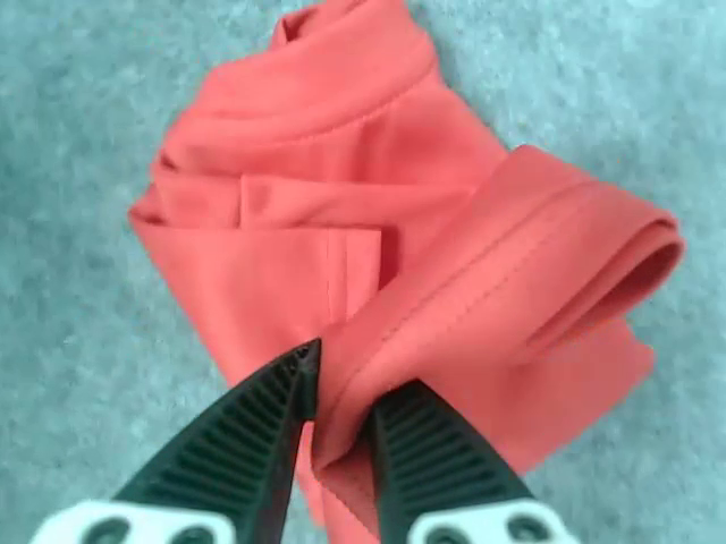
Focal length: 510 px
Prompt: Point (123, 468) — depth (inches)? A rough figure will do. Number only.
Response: 8

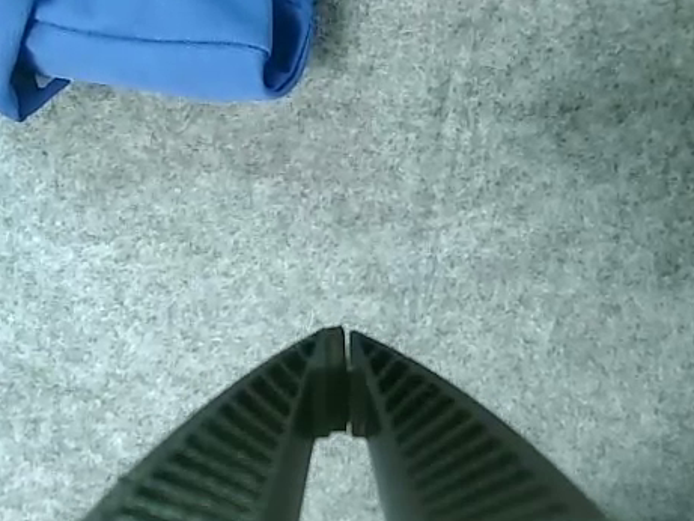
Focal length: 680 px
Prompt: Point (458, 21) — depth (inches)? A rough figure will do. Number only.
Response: 9

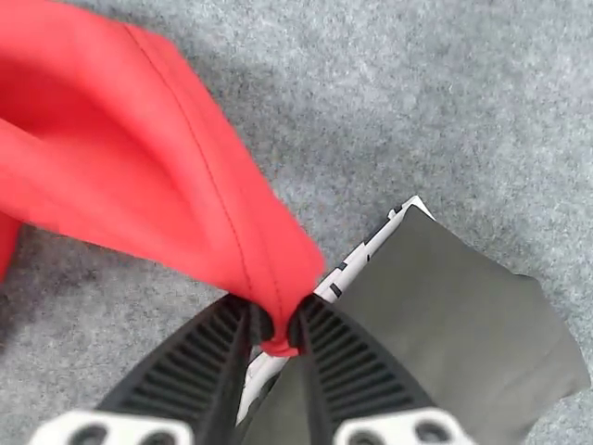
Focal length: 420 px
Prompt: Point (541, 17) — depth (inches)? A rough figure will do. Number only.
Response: 10

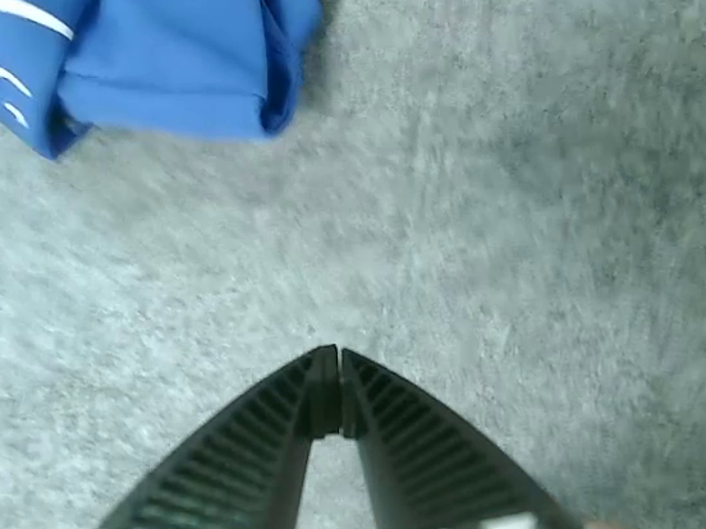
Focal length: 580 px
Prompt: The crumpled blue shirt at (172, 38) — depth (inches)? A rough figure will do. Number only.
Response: 8

